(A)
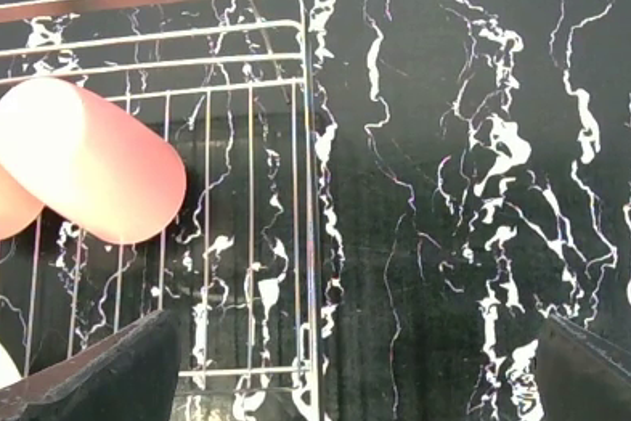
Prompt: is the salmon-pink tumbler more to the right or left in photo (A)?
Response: Left.

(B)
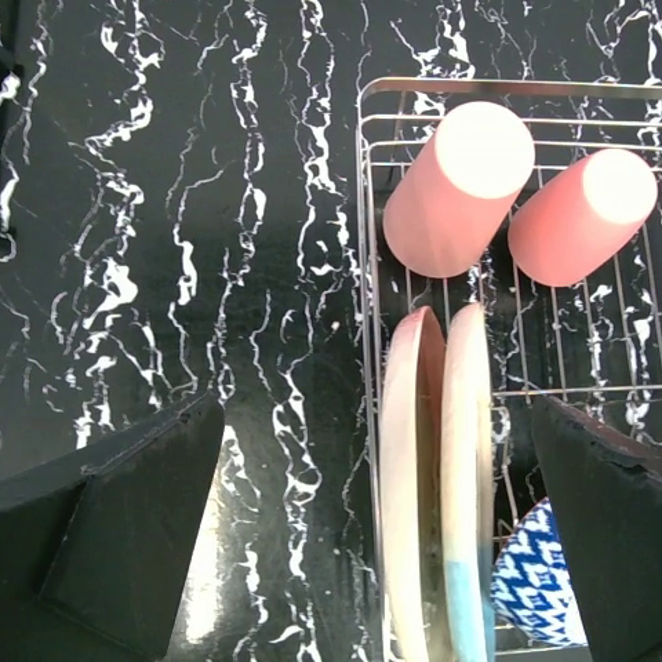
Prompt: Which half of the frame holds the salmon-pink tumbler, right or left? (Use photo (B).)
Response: Right.

